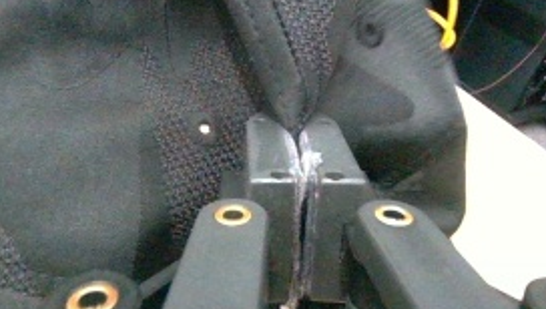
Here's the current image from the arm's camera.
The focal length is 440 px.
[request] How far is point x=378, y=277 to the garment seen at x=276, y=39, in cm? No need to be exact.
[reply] Around 6 cm.
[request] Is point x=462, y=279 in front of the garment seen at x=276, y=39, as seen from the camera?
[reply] Yes
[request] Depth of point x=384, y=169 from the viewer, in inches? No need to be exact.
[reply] It's about 5 in away.
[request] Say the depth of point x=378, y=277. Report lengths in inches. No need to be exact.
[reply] 3 in.
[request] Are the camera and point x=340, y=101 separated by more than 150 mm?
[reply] No
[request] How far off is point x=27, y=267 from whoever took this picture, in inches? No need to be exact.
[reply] 4 in, roughly.
